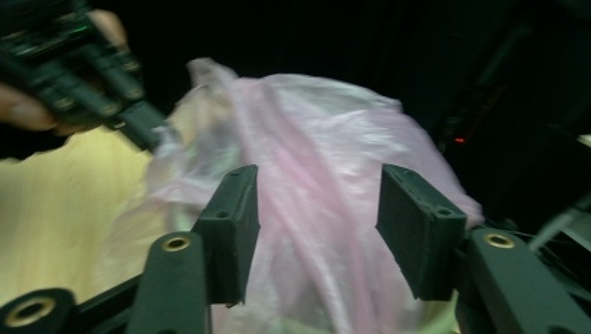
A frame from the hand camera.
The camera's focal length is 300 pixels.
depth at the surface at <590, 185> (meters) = 1.43
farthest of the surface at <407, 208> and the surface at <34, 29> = surface at <34, 29>
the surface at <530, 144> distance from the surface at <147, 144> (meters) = 1.67
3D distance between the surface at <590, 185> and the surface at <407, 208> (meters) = 1.93
